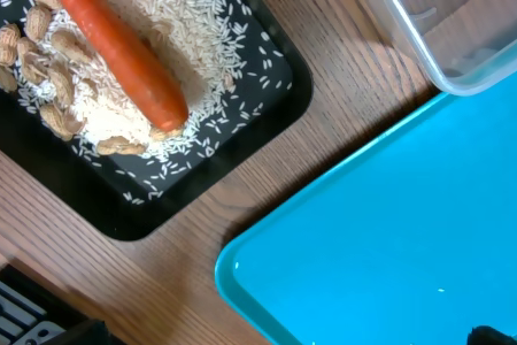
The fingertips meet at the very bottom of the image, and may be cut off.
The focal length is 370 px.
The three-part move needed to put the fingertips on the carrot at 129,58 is 9.6 centimetres left, 5.5 centimetres up and 16.9 centimetres forward.
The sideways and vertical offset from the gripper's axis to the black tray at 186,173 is 8.0 centimetres left and 3.2 centimetres down.
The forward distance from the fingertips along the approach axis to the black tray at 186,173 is 20.3 centimetres.
